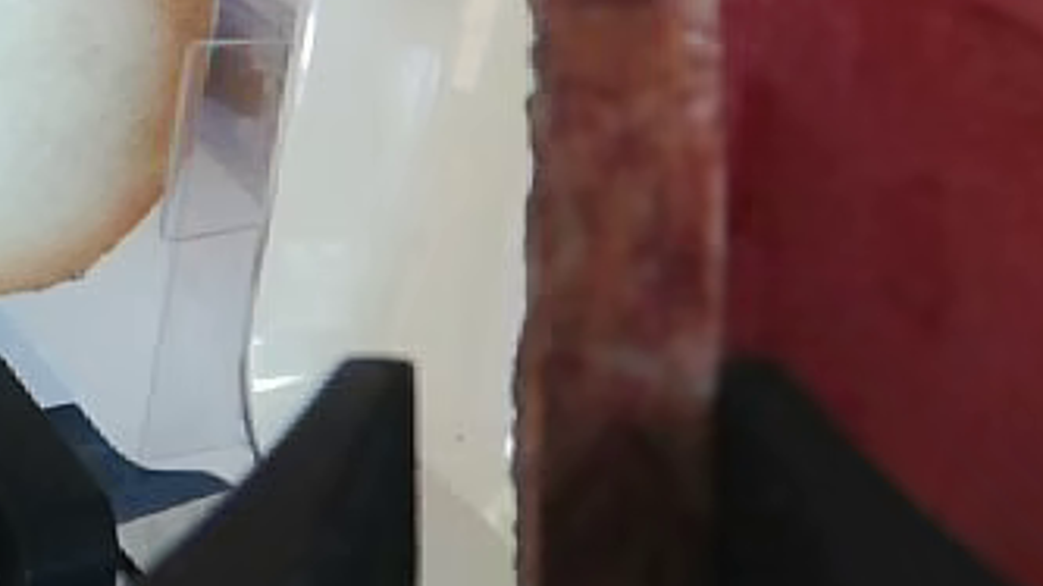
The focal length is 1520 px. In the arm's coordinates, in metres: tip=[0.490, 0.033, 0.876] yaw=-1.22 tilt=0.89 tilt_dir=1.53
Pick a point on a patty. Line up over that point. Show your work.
Patty: pixel (621, 383)
Going straight down, the gripper lands at: (949, 365)
Error right in the image ~ 0.015 m, after correcting for the viewing angle (in raw pixels, the point is left of the landing spot)
Error up in the image ~ 0.009 m
Image right, in the arm's axes = (cos(yaw), sin(yaw)) = (cos(-1.22), sin(-1.22)) = (0.344, -0.939)
Image up, in the arm's axes = (-sin(yaw), cos(yaw)) = (0.939, 0.344)
Move = error right * image right + error up * image up = 0.015 * (0.344, -0.939) + 0.009 * (0.939, 0.344) = (0.014, -0.011) m
New position = tip + move = (0.490, 0.033) + (0.014, -0.011) = (0.504, 0.022) m
Distance to move = sqrt(0.014**2 + (-0.011)**2) = 0.018 m
Lined up to begin with (within 0.02 m)? 0.018 < 0.02, so yes
